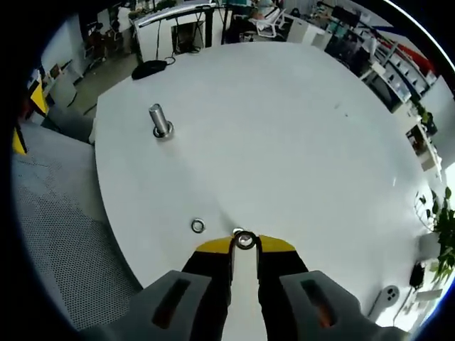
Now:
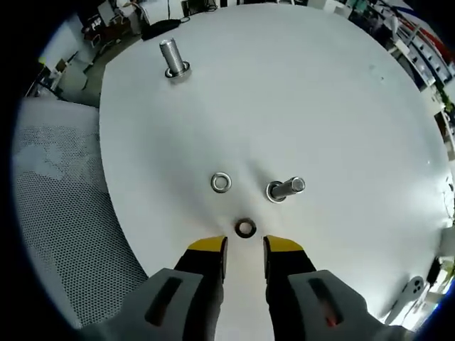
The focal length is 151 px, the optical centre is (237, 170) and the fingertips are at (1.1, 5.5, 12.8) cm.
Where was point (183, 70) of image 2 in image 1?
[168, 131]
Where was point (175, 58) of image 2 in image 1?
[161, 122]
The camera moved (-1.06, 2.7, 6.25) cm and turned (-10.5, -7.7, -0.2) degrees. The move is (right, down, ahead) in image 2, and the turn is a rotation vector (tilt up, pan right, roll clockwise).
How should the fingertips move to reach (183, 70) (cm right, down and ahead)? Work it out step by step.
Same point in image 1: (168, 131)
Lens distortion: too large to triangulate
Depth ≈ 15.5 cm
Right of the camera ≈ -7.1 cm
Down from the camera ≈ -13.0 cm
Offset = (right, down, depth) − fingertips = (-7.1, -13.0, 15.5) − (1.1, 5.5, 12.8) = (-8.2, -18.5, 2.7) cm
Between the fingers? no
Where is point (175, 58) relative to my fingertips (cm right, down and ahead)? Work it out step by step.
Same point in image 1: (161, 122)
Lens distortion: too large to triangulate
Depth ≈ 13.4 cm
Right of the camera ≈ -7.6 cm
Down from the camera ≈ -13.7 cm
Offset = (right, down, depth) − fingertips = (-7.6, -13.7, 13.4) − (1.1, 5.5, 12.8) = (-8.7, -19.2, 0.6) cm
Between the fingers? no
